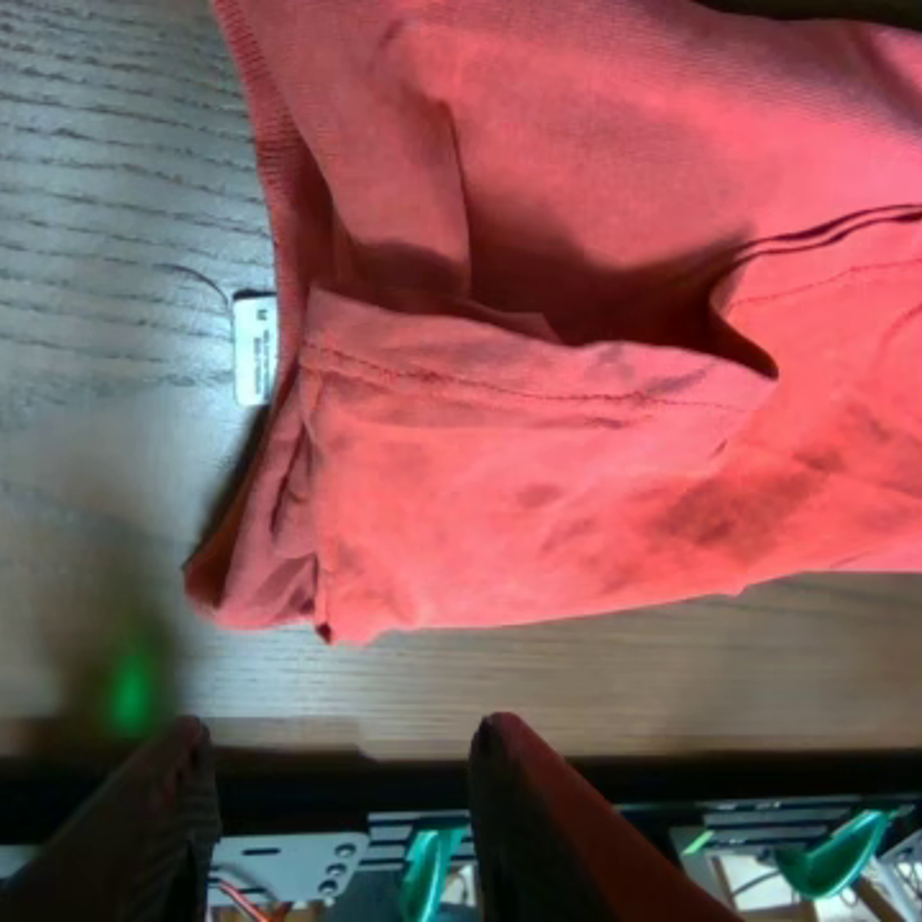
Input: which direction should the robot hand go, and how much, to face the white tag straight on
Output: Left by 20 millimeters / up by 19 millimeters.
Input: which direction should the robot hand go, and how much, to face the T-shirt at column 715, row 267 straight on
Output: Right by 85 millimeters / up by 29 millimeters.
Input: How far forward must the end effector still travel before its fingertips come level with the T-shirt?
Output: 118 millimeters.
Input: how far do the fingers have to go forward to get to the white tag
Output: 122 millimeters.
